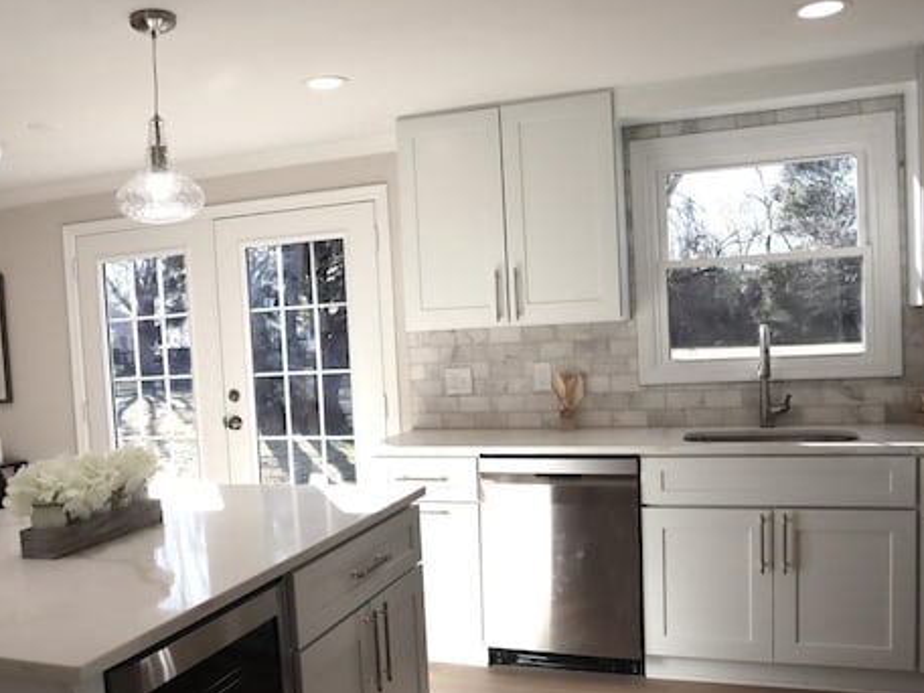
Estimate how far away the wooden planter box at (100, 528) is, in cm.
205.9
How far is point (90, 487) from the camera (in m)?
2.070
